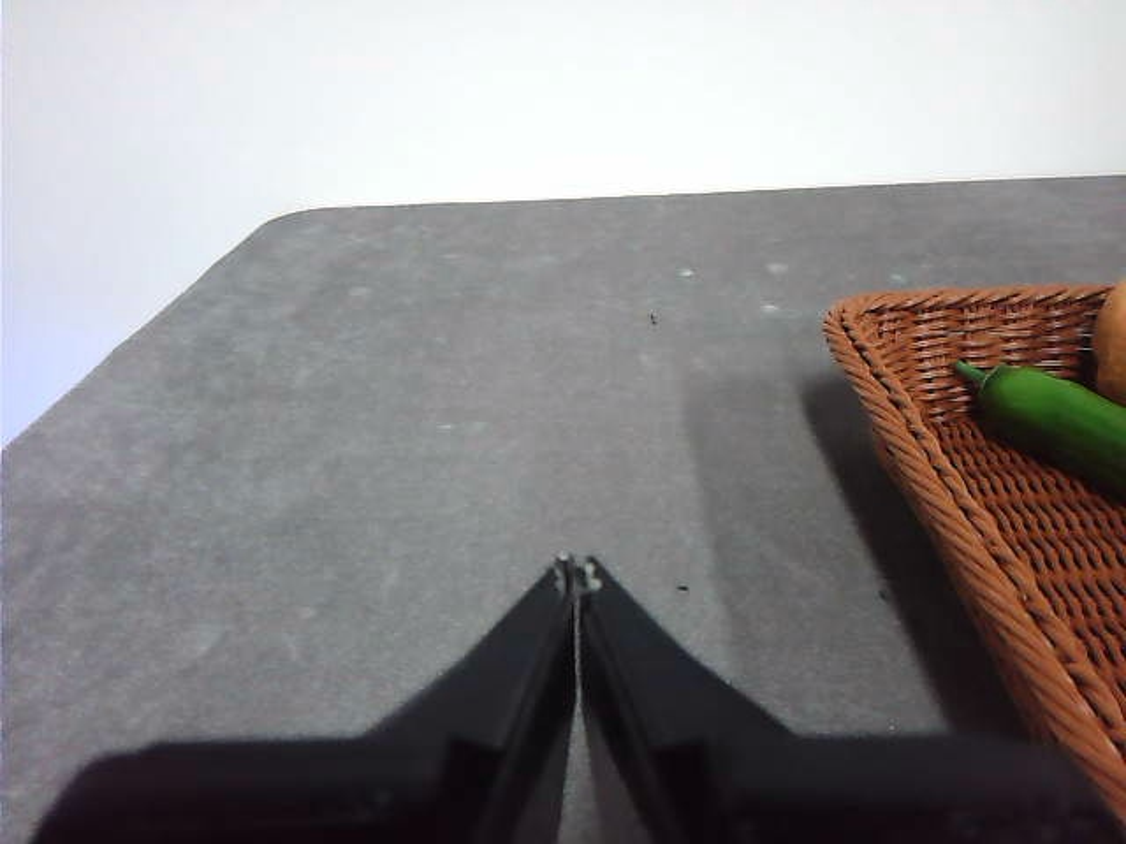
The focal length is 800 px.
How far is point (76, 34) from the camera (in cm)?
67.8
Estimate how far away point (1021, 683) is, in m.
0.195
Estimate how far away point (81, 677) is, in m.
0.277
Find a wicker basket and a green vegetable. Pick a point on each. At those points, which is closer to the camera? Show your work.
Wicker basket: at (933, 442), depth ~ 26.8 cm
Green vegetable: at (1056, 424), depth ~ 32.3 cm
Comparison: 26.8 < 32.3
Closer: wicker basket
